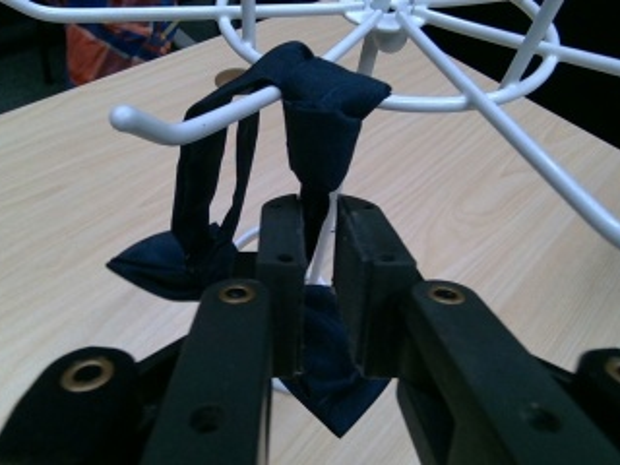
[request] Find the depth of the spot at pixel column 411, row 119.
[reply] 43.6 cm.
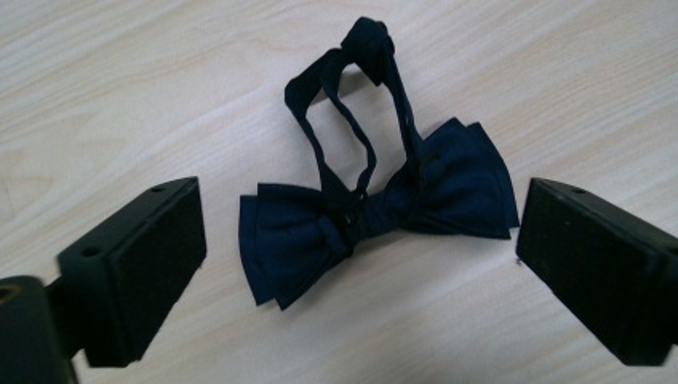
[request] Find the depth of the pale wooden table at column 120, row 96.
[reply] 17.1 cm.
